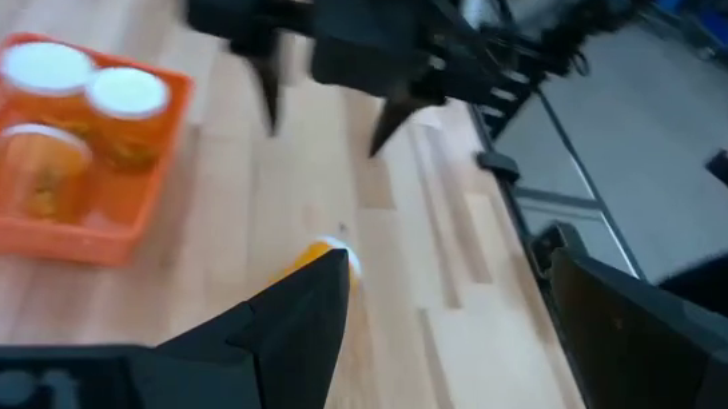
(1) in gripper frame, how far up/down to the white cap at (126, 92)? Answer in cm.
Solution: The up/down move of the end effector in its own frame that lines it up with the white cap at (126, 92) is 2.0 centimetres up.
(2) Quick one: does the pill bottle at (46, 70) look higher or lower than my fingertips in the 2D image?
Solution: The pill bottle at (46, 70) is higher in the 2D image.
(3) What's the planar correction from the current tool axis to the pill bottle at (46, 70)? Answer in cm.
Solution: To center the pill bottle at (46, 70) on the tool axis, the gripper moves 24.2 centimetres to the left and 3.6 centimetres up.
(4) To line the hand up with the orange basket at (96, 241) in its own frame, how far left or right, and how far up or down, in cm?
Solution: It's 18.8 centimetres to the left and 5.1 centimetres down in the gripper's frame.
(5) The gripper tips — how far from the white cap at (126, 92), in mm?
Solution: The white cap at (126, 92) is 281 millimetres away.
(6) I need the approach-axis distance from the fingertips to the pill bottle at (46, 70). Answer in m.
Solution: Something like 0.181 metres.
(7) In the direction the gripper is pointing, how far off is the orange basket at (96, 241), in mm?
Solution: 117 millimetres from the fingertips.
